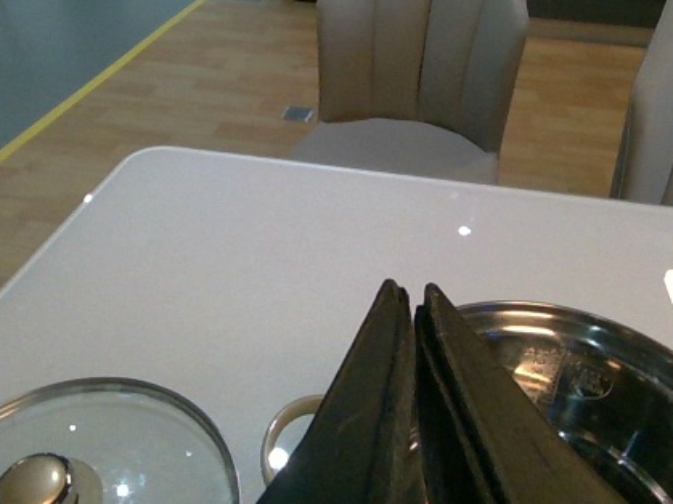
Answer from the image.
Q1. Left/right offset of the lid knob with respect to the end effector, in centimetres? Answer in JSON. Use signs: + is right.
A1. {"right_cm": -18.9}

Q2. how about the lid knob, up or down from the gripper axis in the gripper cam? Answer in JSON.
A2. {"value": "down"}

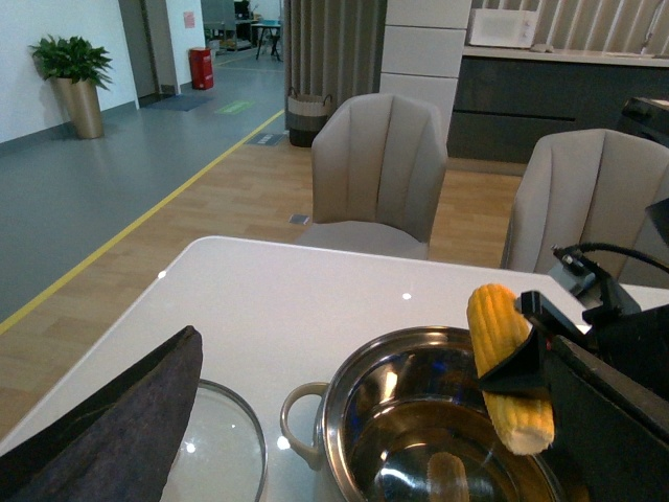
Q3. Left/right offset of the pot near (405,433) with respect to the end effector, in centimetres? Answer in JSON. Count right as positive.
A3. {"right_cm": 6.6}

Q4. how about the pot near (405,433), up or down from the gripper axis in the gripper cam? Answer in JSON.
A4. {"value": "down"}

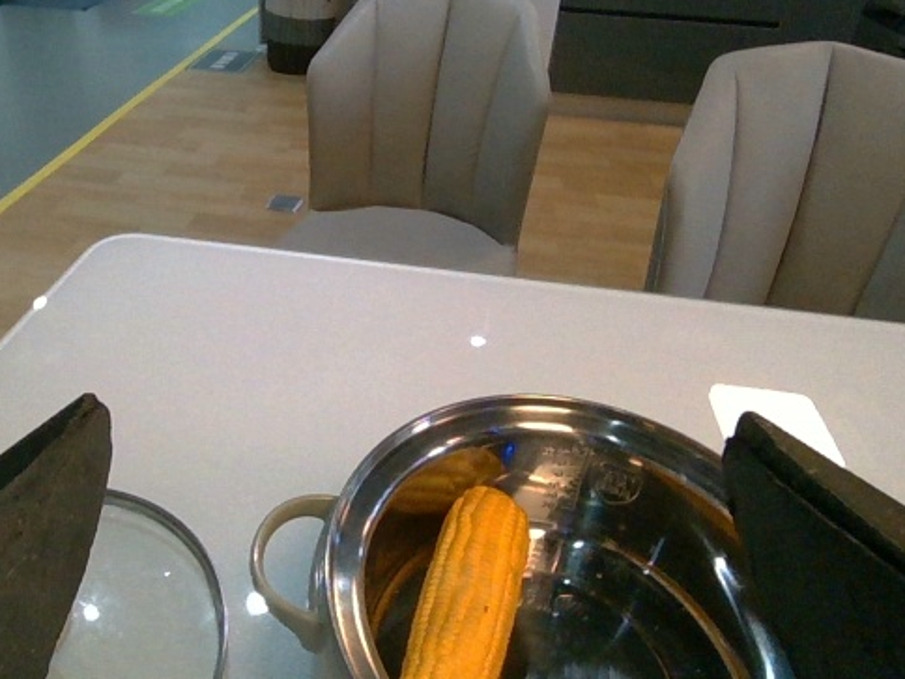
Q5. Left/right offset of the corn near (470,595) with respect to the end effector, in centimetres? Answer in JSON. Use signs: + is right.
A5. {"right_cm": 5.1}

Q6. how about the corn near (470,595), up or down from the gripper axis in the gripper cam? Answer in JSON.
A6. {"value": "down"}

